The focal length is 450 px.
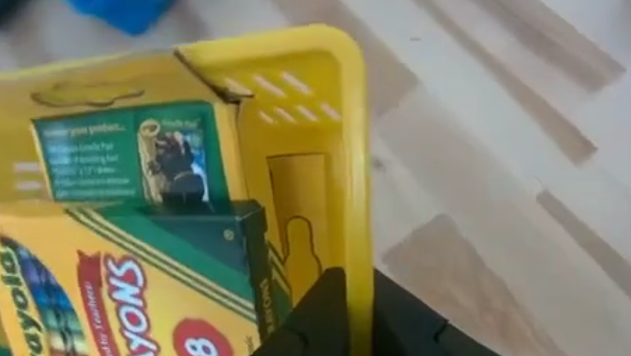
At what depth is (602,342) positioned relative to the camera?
0.225 meters

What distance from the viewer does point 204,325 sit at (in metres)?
0.111

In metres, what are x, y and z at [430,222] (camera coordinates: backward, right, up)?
(-0.272, 0.069, -0.027)

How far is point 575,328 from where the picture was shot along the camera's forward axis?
9.07 inches

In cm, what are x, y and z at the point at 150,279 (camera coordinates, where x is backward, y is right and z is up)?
(-11.4, -4.2, -2.6)

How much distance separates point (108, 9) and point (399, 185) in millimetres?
266

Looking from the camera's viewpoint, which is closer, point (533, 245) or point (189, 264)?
point (189, 264)

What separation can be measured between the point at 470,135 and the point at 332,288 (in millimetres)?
217

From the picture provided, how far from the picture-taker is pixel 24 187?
6.08 inches

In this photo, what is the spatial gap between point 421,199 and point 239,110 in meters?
0.187

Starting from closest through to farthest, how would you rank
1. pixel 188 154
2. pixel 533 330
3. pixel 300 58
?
pixel 300 58 → pixel 188 154 → pixel 533 330

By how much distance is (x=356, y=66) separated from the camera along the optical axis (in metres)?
0.087

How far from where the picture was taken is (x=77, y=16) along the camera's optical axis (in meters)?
0.438

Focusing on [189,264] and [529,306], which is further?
[529,306]

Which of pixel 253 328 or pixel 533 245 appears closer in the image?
pixel 253 328

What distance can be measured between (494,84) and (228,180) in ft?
0.737

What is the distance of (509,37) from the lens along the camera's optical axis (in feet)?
0.955

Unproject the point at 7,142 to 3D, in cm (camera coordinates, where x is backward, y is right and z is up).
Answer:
(-15.2, -10.4, 1.2)

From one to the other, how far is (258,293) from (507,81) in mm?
235

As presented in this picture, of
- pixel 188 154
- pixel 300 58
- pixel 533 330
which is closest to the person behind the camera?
pixel 300 58

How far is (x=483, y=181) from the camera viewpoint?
26.9 centimetres

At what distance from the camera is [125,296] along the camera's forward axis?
117mm

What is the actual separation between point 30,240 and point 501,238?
228 mm
